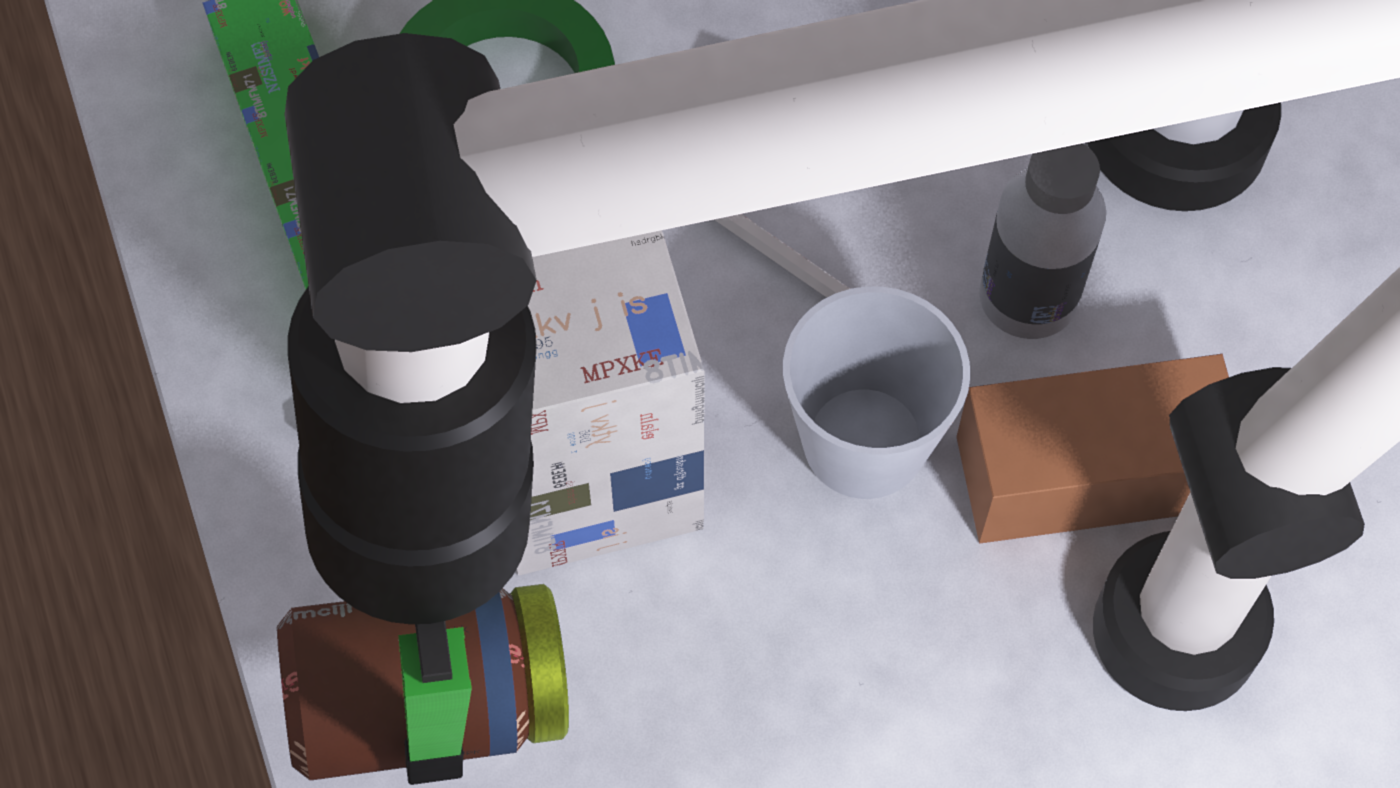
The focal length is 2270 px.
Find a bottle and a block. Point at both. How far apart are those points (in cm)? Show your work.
Bottle: pixel (1043, 243), depth ≈ 98.2 cm
Block: pixel (1078, 448), depth ≈ 97.5 cm
Offset across the image ≈ 9.0 cm
Depth offset = 98.2 - 97.5 = 0.7 cm
Total distance = √(offset across the image² + depth offset²) = √(9.0² + 0.7²) = 9.0 cm
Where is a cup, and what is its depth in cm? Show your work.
Position in the image: (873, 387)
Opposite edges: (810, 466), (925, 300)
Span in pixels = √((925 - 810)² + (466 - 300)²) = 202 px
Actual span ≈ 8.9 cm
Depth = focal length · actual span / span in pixels = 2270 · 8.9 / 202 = 100.0 cm
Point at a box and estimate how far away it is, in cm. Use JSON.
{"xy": [613, 404], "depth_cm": 87.5}
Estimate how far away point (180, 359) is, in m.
1.05
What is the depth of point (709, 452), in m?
1.03
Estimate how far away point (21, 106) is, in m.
2.18
